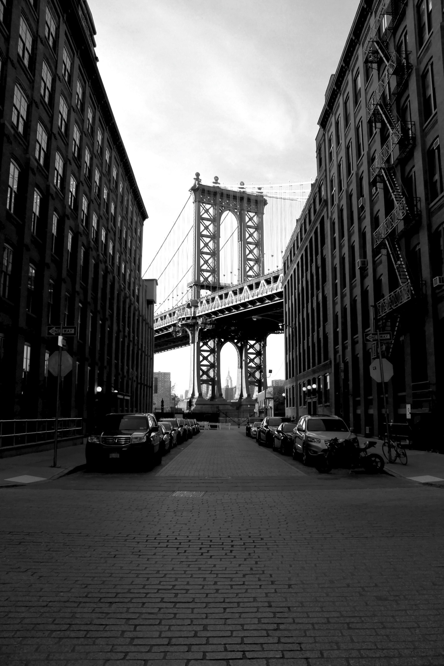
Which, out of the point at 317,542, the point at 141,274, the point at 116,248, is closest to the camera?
the point at 317,542

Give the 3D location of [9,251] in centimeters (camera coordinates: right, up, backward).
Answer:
(-855, 328, -2217)

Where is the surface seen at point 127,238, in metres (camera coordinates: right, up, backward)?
(-8.98, 8.98, -52.41)

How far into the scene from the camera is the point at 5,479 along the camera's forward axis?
13008 mm

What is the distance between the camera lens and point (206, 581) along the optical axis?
5484 millimetres

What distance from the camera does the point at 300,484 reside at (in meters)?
13.2

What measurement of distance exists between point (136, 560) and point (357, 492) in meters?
6.69

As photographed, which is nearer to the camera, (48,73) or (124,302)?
(48,73)

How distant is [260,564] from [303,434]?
12157 millimetres

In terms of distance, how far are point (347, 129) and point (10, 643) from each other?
40.1m

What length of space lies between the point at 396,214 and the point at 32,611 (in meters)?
24.9

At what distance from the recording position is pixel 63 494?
11086mm

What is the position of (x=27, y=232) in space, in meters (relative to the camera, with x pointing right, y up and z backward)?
(-8.22, 4.24, -23.25)

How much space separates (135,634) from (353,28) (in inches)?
1543

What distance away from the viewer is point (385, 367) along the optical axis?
18.6m

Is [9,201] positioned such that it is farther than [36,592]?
Yes

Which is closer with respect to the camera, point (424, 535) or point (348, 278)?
point (424, 535)

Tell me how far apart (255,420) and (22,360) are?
4654cm

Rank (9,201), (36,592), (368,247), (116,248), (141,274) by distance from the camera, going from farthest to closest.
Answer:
(141,274), (116,248), (368,247), (9,201), (36,592)

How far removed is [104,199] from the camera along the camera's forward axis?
41312mm

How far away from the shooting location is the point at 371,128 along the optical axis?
33.5 meters

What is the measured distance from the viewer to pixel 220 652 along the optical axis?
3.79 meters

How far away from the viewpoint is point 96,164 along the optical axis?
38.0m
